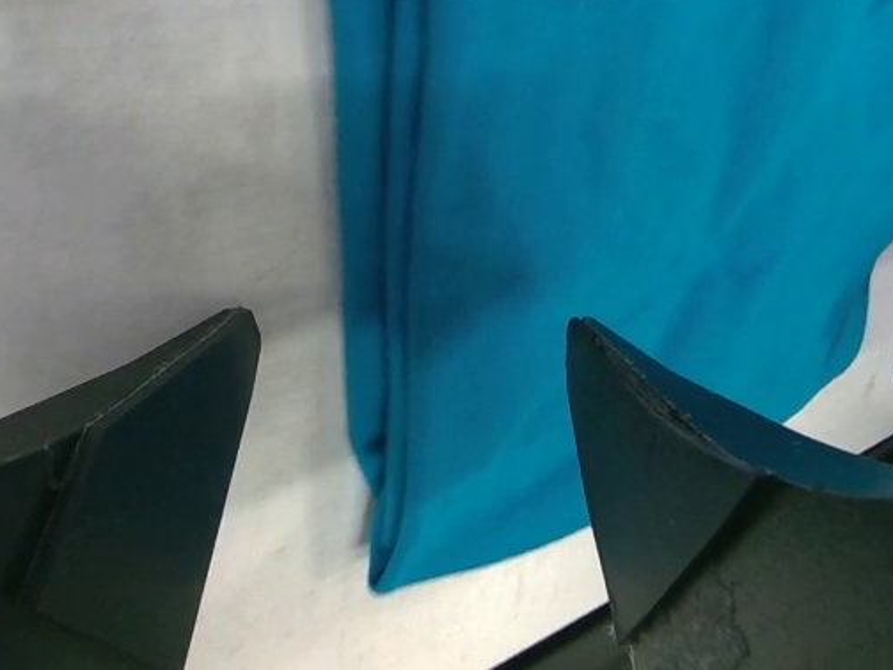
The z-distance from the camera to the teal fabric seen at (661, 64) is 15.9 centimetres.
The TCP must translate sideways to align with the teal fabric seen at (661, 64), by 5.7 centimetres right.
